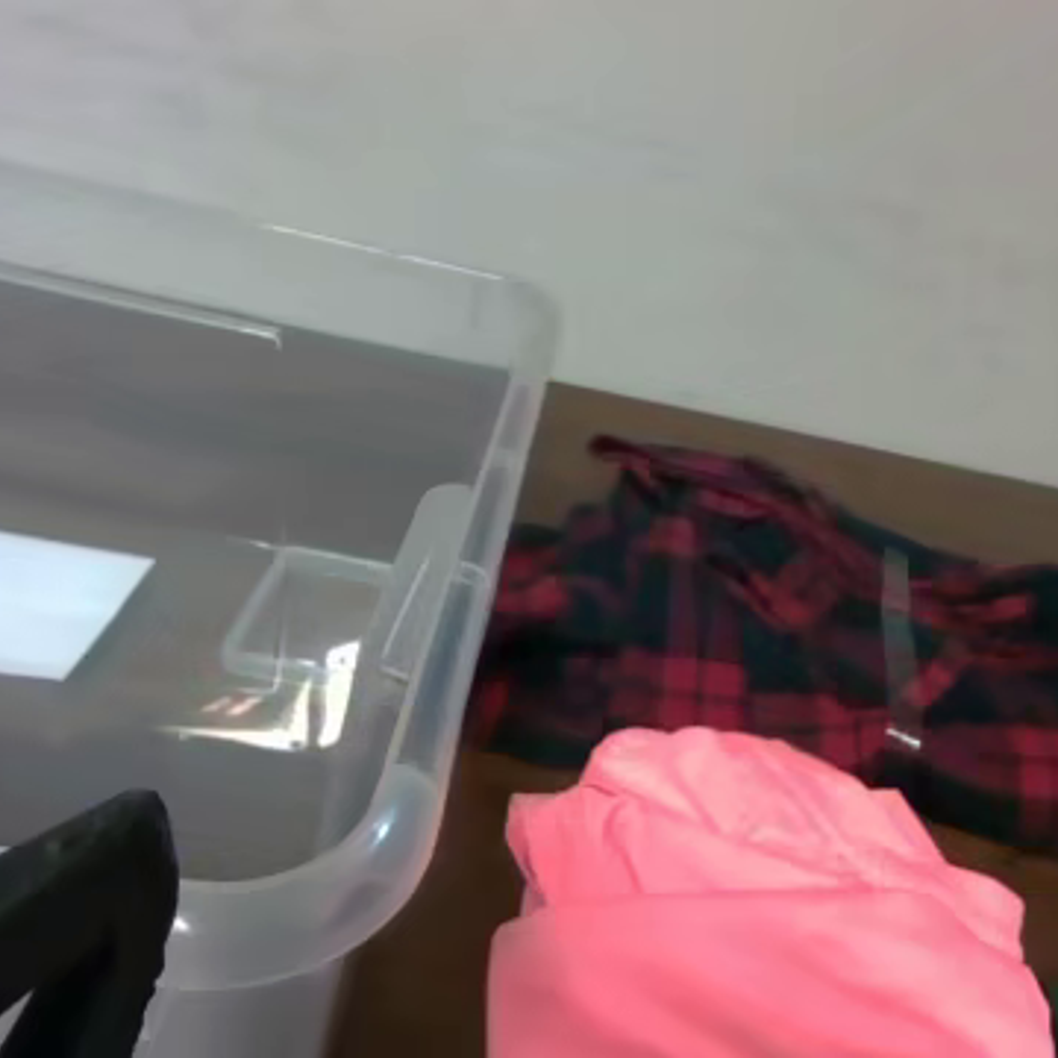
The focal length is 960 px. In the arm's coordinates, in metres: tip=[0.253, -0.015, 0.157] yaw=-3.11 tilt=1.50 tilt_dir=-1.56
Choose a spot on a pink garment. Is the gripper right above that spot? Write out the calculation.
Pink garment: at (750, 921)
Where the gripper would land: below the picture
Error right in the picture ≈ 0.053 m
Error up in the picture ≈ 0.101 m
Picture right, in the arm's axes = (cos(yaw), sin(yaw)) = (cos(-3.11), sin(-3.11)) = (-1.000, -0.032)
Picture up, in the arm's axes = (-sin(yaw), cos(yaw)) = (0.032, -1.000)
Move = error right × picture right + error up × picture up = 0.053 × (-1.000, -0.032) + 0.101 × (0.032, -1.000) = (-0.050, -0.103) m
Goal = tip + move = (0.253, -0.015) + (-0.050, -0.103) = (0.203, -0.118) m
Distance to move = √((-0.050)² + (-0.103)²) = 0.114 m
Lined up (within 0.02 m)? 0.114 ≥ 0.02, so no
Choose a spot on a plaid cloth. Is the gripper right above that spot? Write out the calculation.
Plaid cloth: at (692, 612)
Where the gripper would land: below the picture
Error right in the picture ≈ 0.041 m
Error up in the picture ≈ 0.235 m
Picture right, in the arm's axes = (cos(yaw), sin(yaw)) = (cos(-3.11), sin(-3.11)) = (-1.000, -0.032)
Picture up, in the arm's axes = (-sin(yaw), cos(yaw)) = (0.032, -1.000)
Move = error right × picture right + error up × picture up = 0.041 × (-1.000, -0.032) + 0.235 × (0.032, -1.000) = (-0.033, -0.236) m
Goal = tip + move = (0.253, -0.015) + (-0.033, -0.236) = (0.220, -0.251) m
Distance to move = √((-0.033)² + (-0.236)²) = 0.238 m
Lined up (within 0.02 m)? 0.238 ≥ 0.02, so no
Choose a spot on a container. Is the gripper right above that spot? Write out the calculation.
Container: at (45, 357)
Where the gripper would land: below the picture
Error right in the picture ≈ -0.212 m
Error up in the picture ≈ 0.274 m
Picture right, in the arm's axes = (cos(yaw), sin(yaw)) = (cos(-3.11), sin(-3.11)) = (-1.000, -0.032)
Picture up, in the arm's axes = (-sin(yaw), cos(yaw)) = (0.032, -1.000)
Move = error right × picture right + error up × picture up = -0.212 × (-1.000, -0.032) + 0.274 × (0.032, -1.000) = (0.221, -0.267) m
Goal = tip + move = (0.253, -0.015) + (0.221, -0.267) = (0.474, -0.282) m
Distance to move = √(0.221² + (-0.267)²) = 0.347 m
Lined up (within 0.02 m)? 0.347 ≥ 0.02, so no
